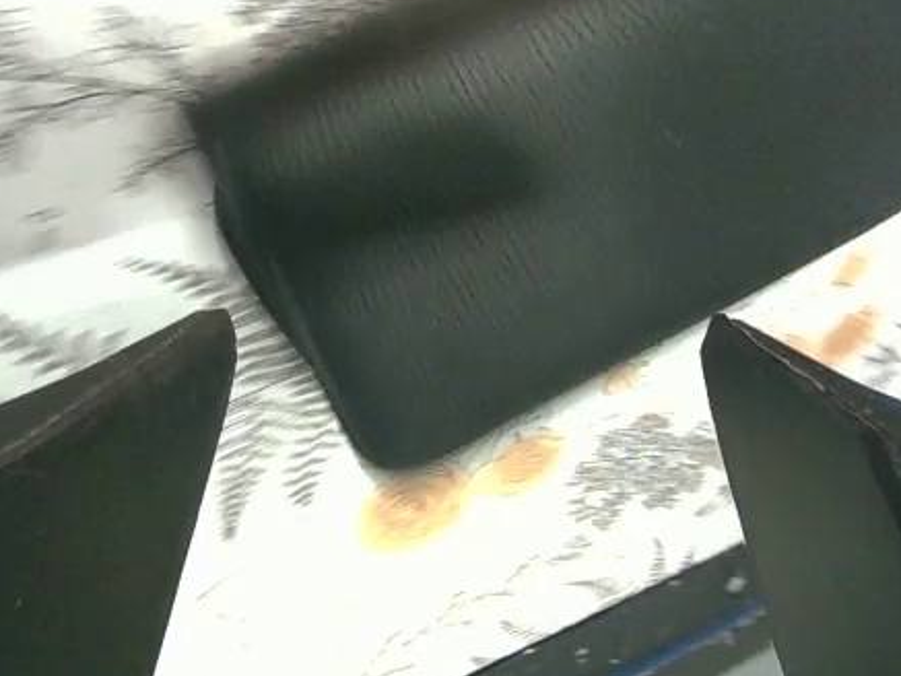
> What's the depth of the black case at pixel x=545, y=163 in this frame?
17 cm
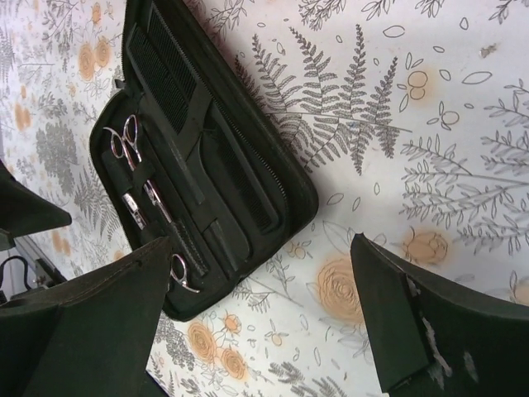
> What's the depth of the scissors at pixel x=124, y=142 in this frame?
31 cm
